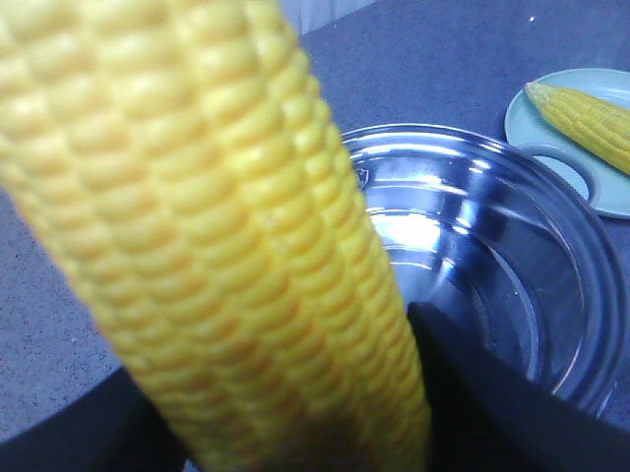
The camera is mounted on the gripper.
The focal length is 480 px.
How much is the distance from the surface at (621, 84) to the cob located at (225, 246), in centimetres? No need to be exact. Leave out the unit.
64
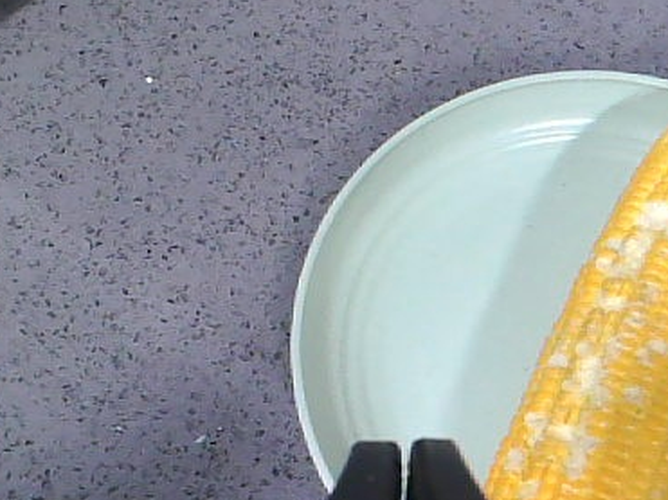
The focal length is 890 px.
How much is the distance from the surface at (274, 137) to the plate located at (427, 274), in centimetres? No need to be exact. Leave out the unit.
9
